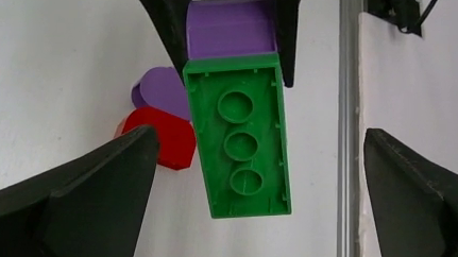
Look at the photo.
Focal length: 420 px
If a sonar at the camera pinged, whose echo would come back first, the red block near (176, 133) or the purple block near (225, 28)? The purple block.
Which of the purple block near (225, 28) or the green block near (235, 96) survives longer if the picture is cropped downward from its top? The green block.
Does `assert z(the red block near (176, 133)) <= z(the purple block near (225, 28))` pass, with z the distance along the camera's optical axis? No.
